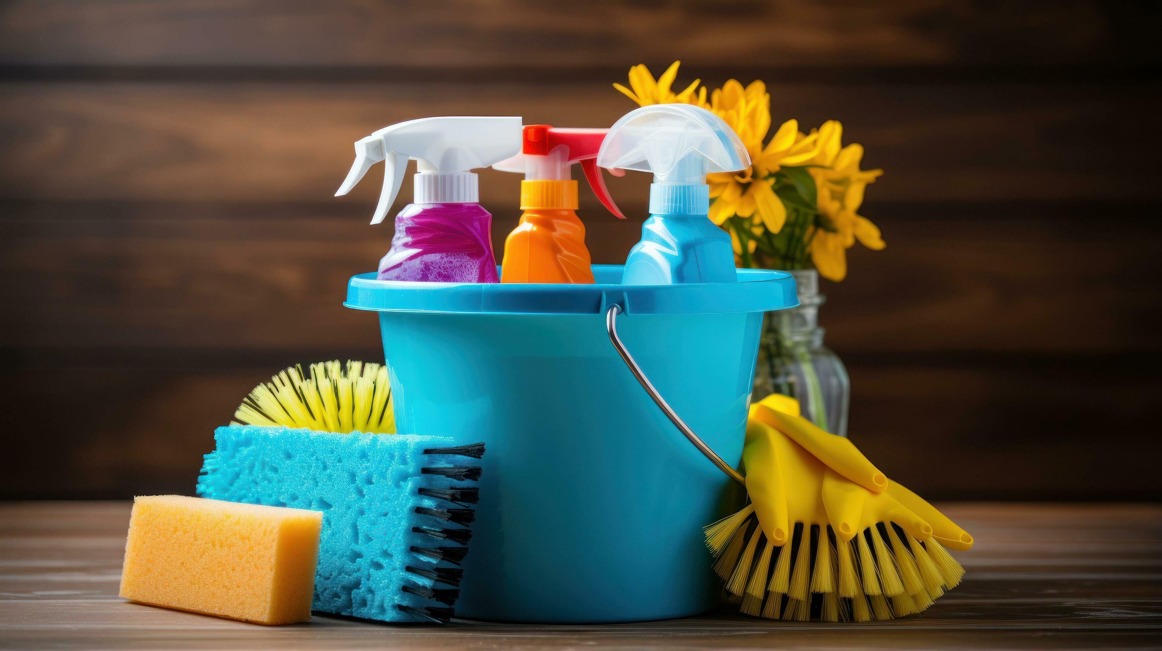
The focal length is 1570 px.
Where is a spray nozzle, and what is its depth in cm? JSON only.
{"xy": [432, 156], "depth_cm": 97.8}
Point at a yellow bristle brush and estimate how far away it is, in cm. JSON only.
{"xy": [829, 530], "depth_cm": 97.1}
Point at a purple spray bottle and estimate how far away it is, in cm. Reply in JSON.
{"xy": [437, 195], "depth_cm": 98.5}
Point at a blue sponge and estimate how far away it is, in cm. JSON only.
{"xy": [363, 511], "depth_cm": 93.6}
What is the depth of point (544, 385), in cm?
92.2
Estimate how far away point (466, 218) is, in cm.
98.9
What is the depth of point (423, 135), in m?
0.970
